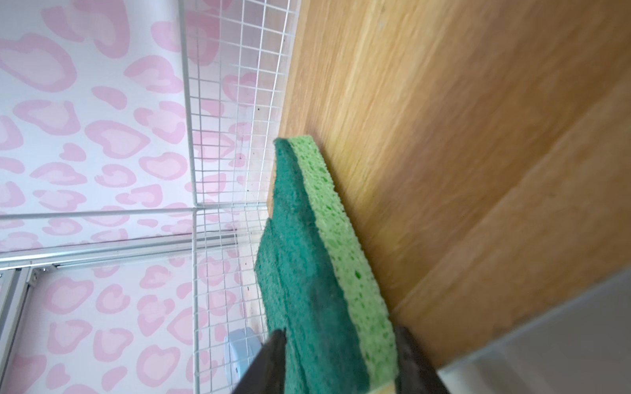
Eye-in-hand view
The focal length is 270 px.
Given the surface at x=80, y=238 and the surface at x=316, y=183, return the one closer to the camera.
surface at x=316, y=183
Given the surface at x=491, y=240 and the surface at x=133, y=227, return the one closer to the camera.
surface at x=491, y=240
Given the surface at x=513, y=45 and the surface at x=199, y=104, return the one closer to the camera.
surface at x=513, y=45
